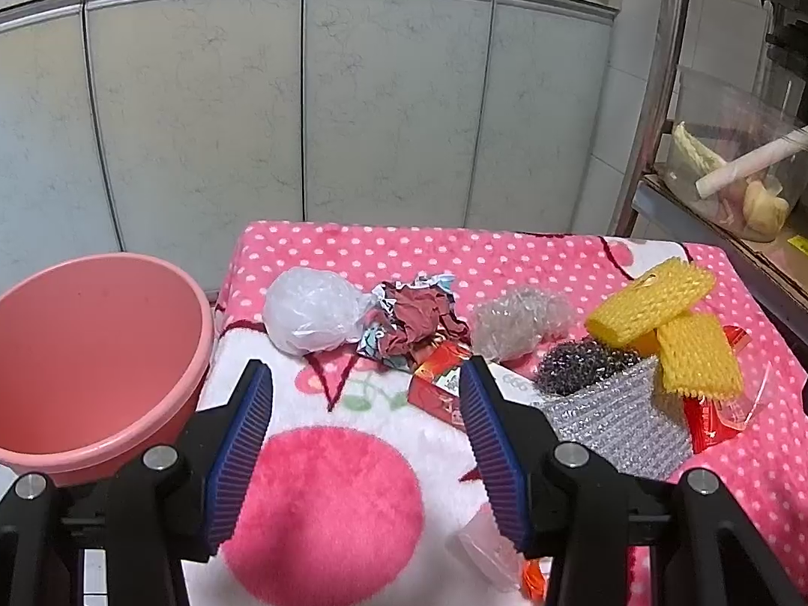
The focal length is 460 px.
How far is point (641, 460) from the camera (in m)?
0.206
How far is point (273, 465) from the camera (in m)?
0.229
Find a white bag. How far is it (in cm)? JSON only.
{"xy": [308, 311], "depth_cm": 27.7}
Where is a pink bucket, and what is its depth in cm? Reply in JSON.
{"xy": [81, 358], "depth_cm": 38.9}
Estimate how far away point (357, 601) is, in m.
0.168
